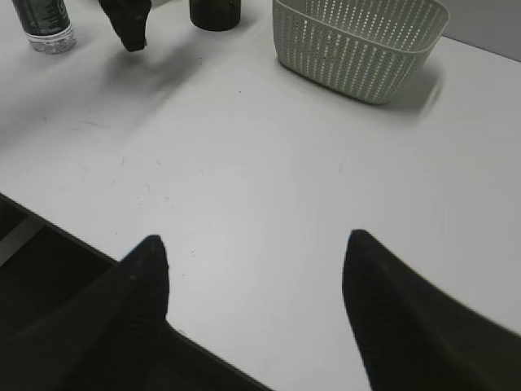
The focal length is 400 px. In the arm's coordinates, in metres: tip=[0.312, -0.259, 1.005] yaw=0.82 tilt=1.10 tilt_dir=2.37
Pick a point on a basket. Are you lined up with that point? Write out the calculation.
Basket: at (358, 45)
Going straight down, the gripper lands: below the picture
Offset right in the picture ≈ 0.126 m
Offset up in the picture ≈ 0.344 m
Picture right, in the arm's axes = (cos(yaw), sin(yaw)) = (cos(0.82), sin(0.82)) = (0.682, 0.731)
Picture up, in the arm's axes = (-sin(yaw), cos(yaw)) = (-0.731, 0.682)
Move = offset right × picture right + offset up × picture up = 0.126 × (0.682, 0.731) + 0.344 × (-0.731, 0.682) = (-0.166, 0.327) m
Target = tip + move = (0.312, -0.259) + (-0.166, 0.327) = (0.146, 0.068) m
Length of the move = √((-0.166)² + 0.327²) = 0.367 m
Lined up (within 0.02 m)? 0.367 ≥ 0.02, so no
